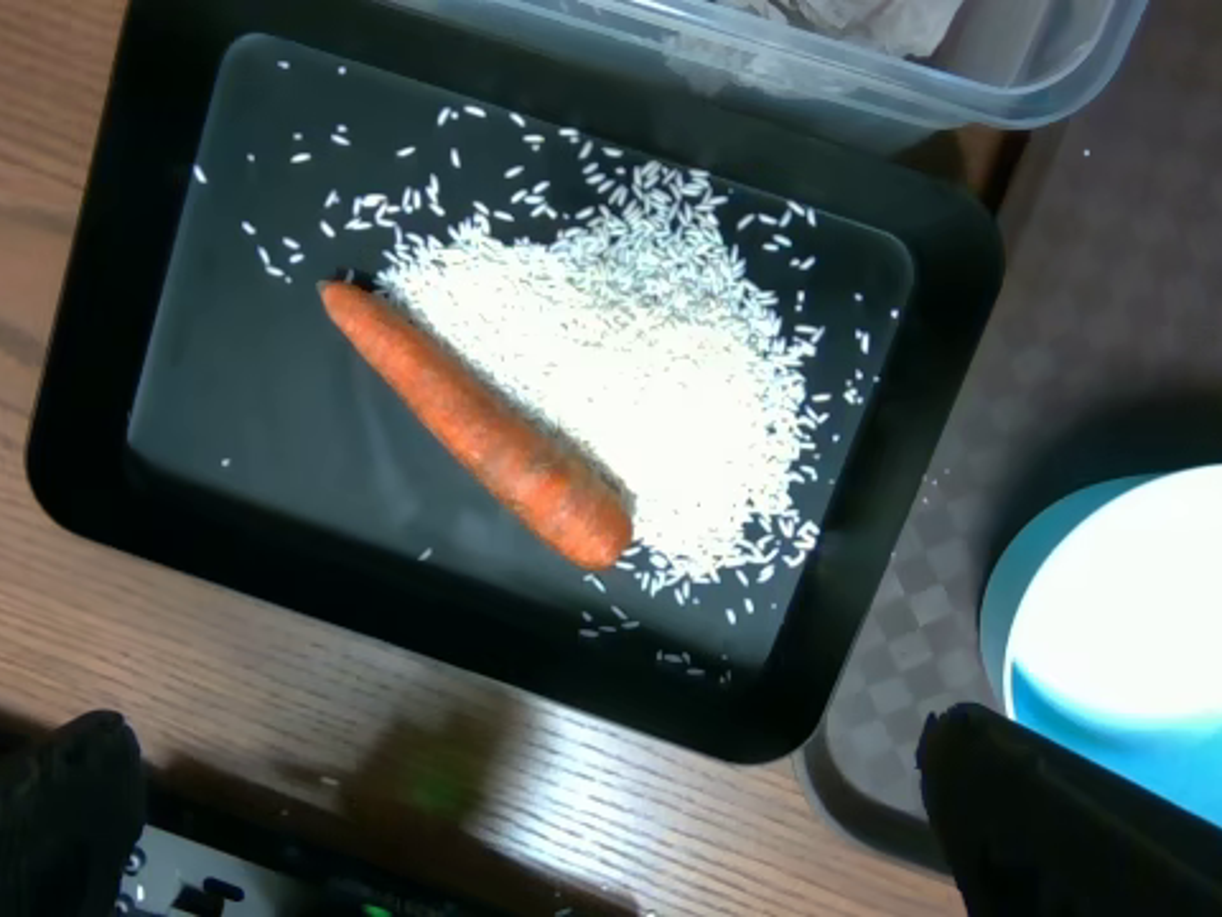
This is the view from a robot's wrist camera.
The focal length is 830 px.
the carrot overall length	13.3 centimetres.
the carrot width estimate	2.5 centimetres.
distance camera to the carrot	26.5 centimetres.
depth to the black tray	30.4 centimetres.
